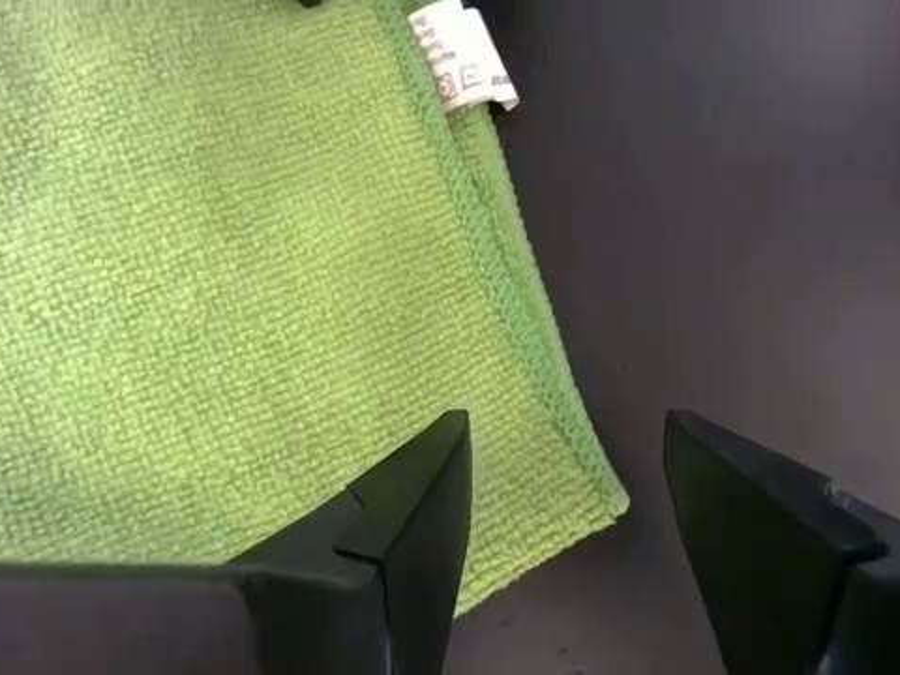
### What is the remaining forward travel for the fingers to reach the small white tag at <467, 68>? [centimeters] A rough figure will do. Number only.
5

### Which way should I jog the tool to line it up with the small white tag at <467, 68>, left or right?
left

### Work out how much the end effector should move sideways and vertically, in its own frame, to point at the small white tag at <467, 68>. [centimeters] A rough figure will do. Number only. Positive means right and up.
[-2, 7]

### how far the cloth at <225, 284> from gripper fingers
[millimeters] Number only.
77

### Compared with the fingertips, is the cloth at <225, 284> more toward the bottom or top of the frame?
top

